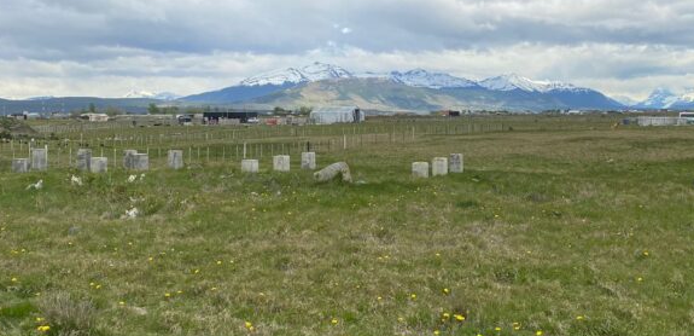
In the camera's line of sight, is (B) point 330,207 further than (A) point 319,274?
Yes

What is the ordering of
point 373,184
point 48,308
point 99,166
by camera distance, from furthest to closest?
point 99,166 > point 373,184 > point 48,308

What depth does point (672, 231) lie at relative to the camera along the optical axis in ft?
66.8

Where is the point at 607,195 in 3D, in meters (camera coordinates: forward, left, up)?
(27.05, -12.45, -1.31)

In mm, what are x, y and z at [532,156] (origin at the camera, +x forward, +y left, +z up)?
(54392, -17715, 1068)

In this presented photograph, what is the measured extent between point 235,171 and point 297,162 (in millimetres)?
16734

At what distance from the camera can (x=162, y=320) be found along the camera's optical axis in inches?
483

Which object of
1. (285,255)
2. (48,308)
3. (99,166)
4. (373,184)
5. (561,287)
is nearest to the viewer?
(48,308)

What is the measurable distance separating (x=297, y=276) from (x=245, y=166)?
21323 mm

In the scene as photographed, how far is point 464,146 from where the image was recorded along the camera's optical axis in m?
69.8

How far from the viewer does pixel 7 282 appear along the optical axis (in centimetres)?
1536

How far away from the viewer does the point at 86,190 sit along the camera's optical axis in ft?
93.7

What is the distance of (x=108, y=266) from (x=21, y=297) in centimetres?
286

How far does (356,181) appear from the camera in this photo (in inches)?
1178

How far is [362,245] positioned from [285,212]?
20.9 ft

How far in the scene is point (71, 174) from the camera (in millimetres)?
33087

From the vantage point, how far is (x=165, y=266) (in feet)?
56.4

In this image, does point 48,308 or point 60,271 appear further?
point 60,271

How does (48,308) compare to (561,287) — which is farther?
(561,287)

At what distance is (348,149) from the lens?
221ft

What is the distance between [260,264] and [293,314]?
15.3ft

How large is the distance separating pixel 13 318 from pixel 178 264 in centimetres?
528

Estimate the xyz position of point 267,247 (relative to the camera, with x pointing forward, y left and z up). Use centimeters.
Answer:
(1924, 250, -251)
